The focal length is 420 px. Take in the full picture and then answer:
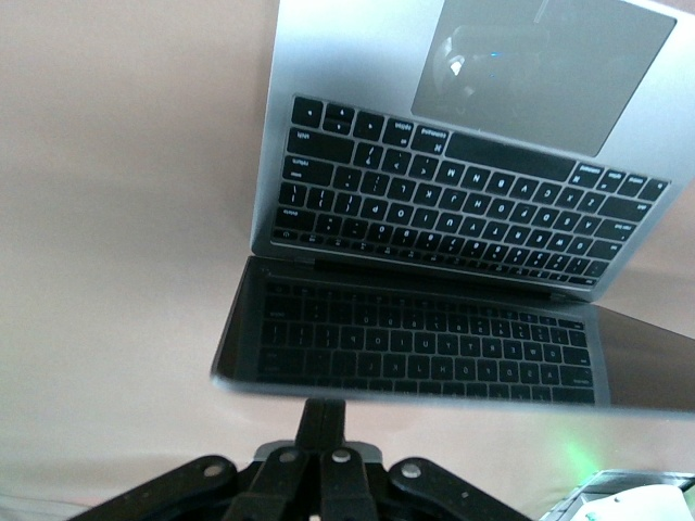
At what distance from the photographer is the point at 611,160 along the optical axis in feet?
0.95

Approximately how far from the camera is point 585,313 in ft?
1.20

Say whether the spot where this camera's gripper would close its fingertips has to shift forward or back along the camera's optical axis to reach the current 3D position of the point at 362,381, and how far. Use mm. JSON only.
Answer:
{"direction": "forward", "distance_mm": 98}

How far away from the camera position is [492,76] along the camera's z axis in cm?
24.8

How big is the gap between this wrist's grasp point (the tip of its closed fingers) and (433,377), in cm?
13.2

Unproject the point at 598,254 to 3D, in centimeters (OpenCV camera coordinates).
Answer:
(20.1, -0.9, 33.9)

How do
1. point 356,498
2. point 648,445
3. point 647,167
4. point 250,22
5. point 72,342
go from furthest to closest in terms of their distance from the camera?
point 648,445 > point 72,342 > point 647,167 > point 250,22 > point 356,498

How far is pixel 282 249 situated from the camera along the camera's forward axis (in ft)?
1.01

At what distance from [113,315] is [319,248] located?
0.18 m

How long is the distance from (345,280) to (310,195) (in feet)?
0.24

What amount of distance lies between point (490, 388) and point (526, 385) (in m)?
0.03

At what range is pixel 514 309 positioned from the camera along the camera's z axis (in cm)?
34.3

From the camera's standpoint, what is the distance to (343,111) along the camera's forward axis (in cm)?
25.2

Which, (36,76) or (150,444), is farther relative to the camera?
(150,444)

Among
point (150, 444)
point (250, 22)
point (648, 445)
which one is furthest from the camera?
point (648, 445)

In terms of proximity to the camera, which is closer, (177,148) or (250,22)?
(250,22)

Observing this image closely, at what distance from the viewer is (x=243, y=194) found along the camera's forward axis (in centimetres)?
28.3

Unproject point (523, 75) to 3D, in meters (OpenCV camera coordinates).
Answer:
(0.103, -0.113, 0.249)

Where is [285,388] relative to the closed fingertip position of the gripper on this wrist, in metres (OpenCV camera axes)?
(-0.028, 0.009, 0.079)

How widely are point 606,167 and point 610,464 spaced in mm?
485

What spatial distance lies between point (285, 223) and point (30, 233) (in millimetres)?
174

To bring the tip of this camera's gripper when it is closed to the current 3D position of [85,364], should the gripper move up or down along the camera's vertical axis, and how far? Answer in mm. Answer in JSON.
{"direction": "down", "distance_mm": 24}

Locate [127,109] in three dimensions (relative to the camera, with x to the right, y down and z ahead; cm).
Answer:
(-13.1, -9.1, 24.4)

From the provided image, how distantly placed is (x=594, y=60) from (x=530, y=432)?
419mm

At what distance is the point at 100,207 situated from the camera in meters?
0.28

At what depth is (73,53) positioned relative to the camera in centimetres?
22.5
